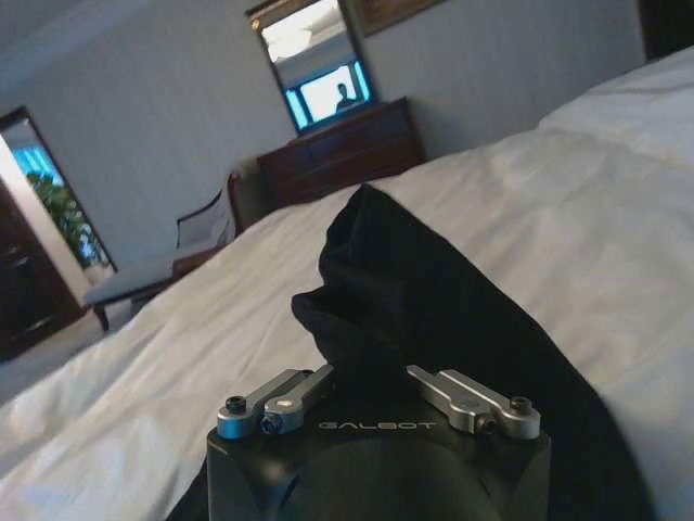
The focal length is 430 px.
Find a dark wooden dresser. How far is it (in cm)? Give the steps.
Pixel: (372, 145)
Edge pixels: (267, 180), (416, 129)
Apparent size = sqrt((416 - 267)^2 + (180 - 129)^2) = 157 px
Actual size ≈ 112.8 cm
Distance = focal length * actual size / apparent size = 430 * 112.8 / 157 = 308.9 cm
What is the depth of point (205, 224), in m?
3.799
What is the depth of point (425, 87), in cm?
319.1
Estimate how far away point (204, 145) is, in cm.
367.0
